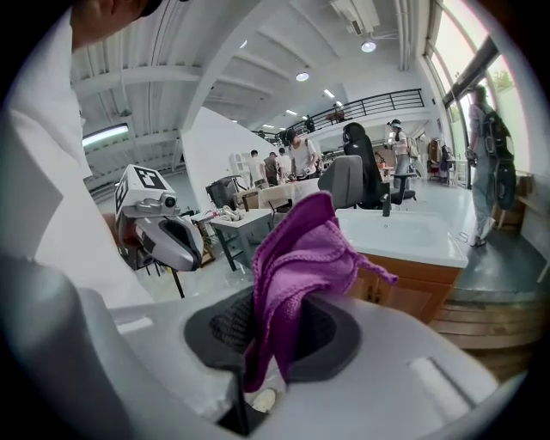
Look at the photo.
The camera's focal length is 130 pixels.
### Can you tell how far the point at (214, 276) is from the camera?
171 cm.

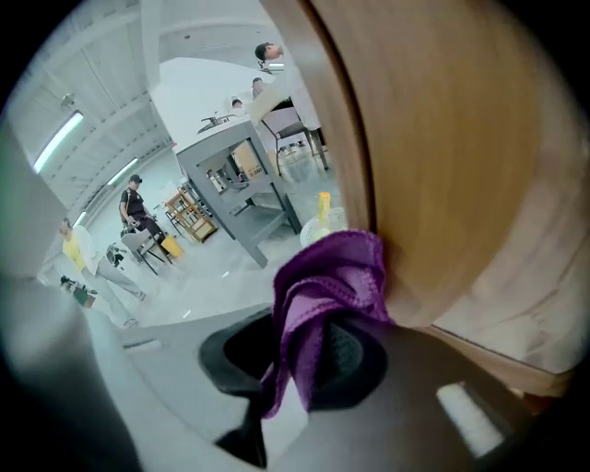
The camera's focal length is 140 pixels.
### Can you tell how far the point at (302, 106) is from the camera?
64 cm.

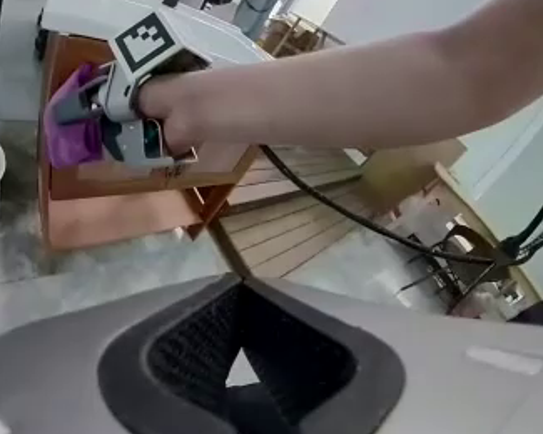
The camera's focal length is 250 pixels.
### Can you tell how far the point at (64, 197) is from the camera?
46 cm.

